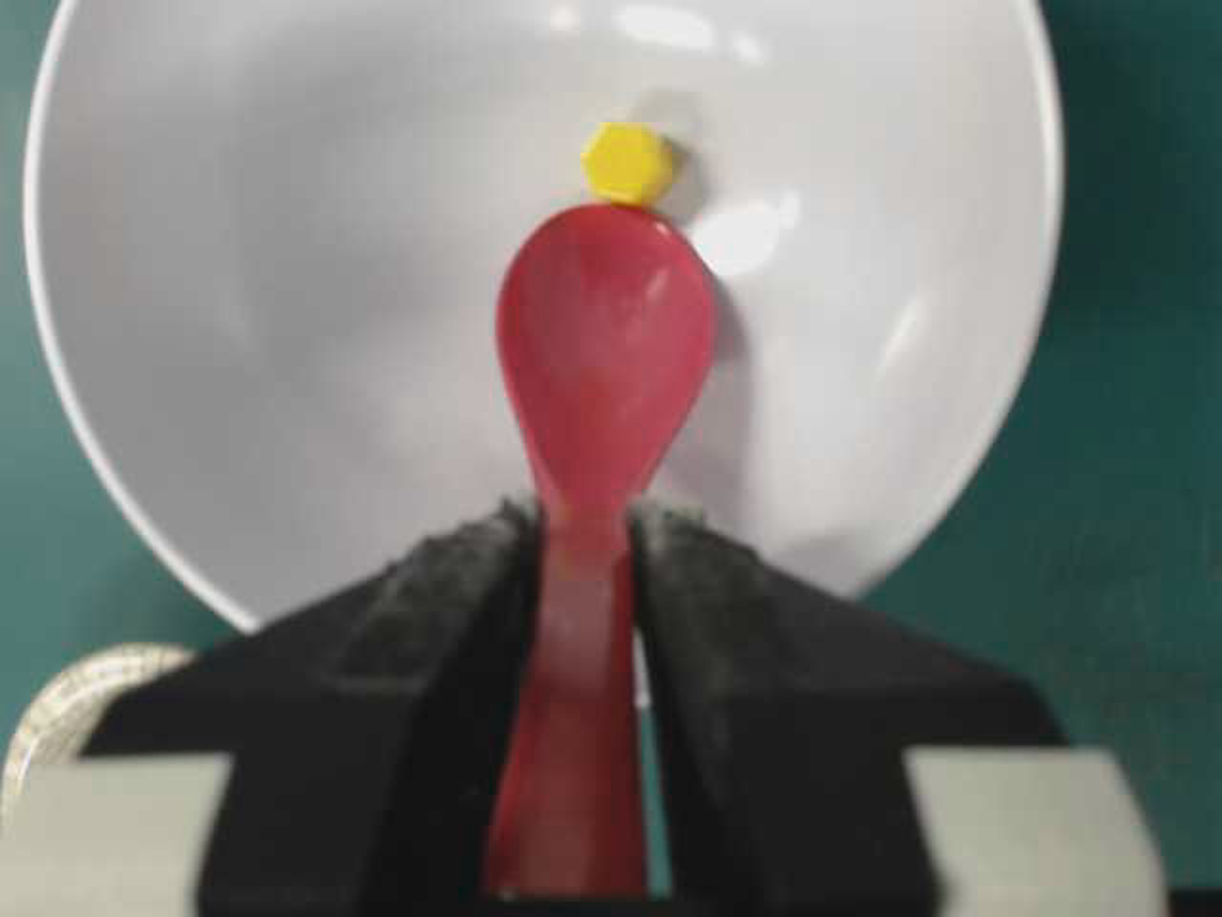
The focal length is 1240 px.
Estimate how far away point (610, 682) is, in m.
0.13
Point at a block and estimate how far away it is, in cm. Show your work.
Location: (627, 165)
Endpoints: (580, 157), (679, 170)
Size in pixels = sqrt((679 - 580)**2 + (170 - 157)**2) = 100 px
Real size ~ 1.8 cm
Distance = focal length * real size / size in pixels = 1240 * 1.8 / 100 = 22.3 cm
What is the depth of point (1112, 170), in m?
0.24
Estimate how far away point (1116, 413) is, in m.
0.24
